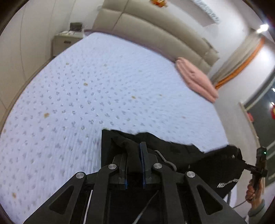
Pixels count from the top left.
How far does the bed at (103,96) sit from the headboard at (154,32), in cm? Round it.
Roughly 115 centimeters
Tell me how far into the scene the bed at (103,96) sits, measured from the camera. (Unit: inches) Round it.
Roughly 16 inches
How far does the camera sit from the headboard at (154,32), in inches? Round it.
Roughly 38 inches
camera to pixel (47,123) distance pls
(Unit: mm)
Roughly 253 millimeters
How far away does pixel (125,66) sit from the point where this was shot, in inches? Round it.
Roughly 25 inches
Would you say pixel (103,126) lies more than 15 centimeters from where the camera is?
Yes
